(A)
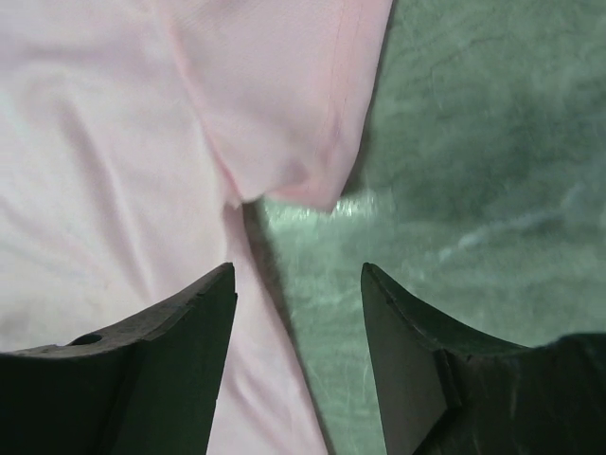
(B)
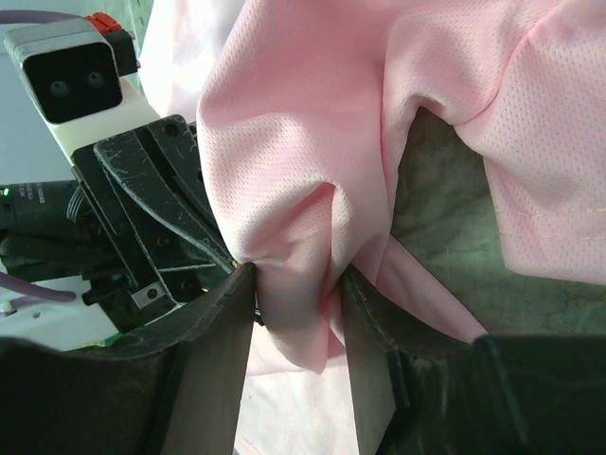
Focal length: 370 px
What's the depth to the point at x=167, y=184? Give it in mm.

196

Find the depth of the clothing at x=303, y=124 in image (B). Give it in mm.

115

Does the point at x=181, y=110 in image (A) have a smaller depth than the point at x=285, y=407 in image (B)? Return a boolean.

True

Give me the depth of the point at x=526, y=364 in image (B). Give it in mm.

32

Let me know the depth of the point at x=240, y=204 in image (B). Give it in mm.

125

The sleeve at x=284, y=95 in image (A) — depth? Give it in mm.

159

